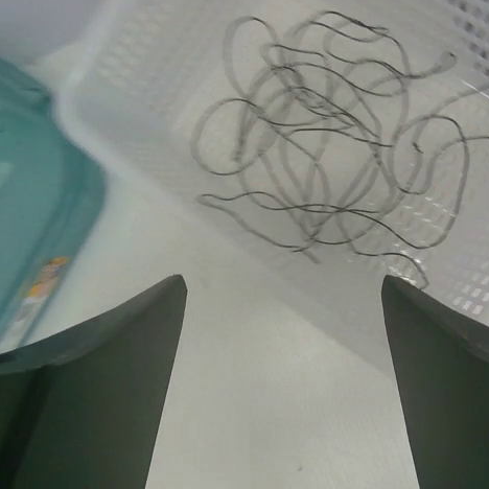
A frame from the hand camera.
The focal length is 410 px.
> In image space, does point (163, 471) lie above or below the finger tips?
below
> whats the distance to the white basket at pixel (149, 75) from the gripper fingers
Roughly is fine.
about 284 mm
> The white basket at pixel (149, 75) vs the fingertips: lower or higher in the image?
higher
